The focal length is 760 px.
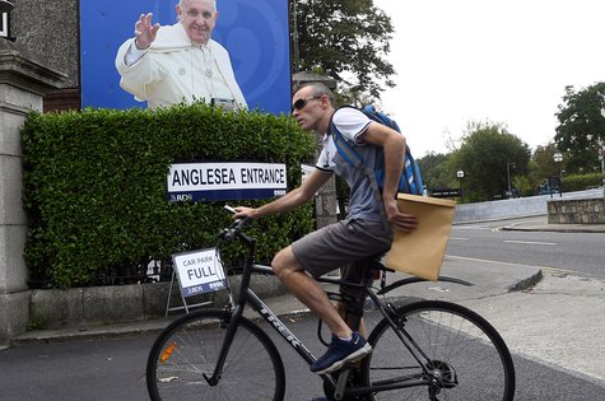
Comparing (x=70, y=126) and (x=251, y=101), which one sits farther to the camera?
(x=251, y=101)

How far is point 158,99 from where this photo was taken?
43.2 ft

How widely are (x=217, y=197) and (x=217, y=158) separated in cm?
49

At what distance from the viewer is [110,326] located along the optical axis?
27.8 ft

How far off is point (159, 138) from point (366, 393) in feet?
18.4

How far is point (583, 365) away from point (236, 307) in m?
2.98

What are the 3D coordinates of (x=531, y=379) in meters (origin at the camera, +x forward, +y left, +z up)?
(5.40, -1.58, -1.24)

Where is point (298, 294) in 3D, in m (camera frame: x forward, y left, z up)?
(4.02, 0.02, -0.50)

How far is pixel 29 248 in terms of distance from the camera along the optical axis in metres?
8.61

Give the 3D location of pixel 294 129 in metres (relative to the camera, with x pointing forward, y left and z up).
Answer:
(10.31, 0.11, 0.97)

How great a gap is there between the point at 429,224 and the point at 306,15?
35.7 metres

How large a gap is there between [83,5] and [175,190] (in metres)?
4.96

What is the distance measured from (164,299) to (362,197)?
529 centimetres

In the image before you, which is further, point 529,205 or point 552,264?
point 529,205

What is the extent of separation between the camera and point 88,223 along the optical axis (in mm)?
8652

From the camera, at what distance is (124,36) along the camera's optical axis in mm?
12702

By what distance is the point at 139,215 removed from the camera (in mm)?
8798

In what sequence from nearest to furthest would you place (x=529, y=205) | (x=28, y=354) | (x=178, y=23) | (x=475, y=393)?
(x=475, y=393), (x=28, y=354), (x=178, y=23), (x=529, y=205)

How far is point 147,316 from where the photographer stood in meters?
8.82

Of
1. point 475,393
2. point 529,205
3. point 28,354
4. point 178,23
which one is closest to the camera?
point 475,393

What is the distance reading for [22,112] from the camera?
8693 mm

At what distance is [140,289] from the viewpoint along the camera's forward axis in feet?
29.0

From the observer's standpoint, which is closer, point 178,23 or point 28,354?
point 28,354
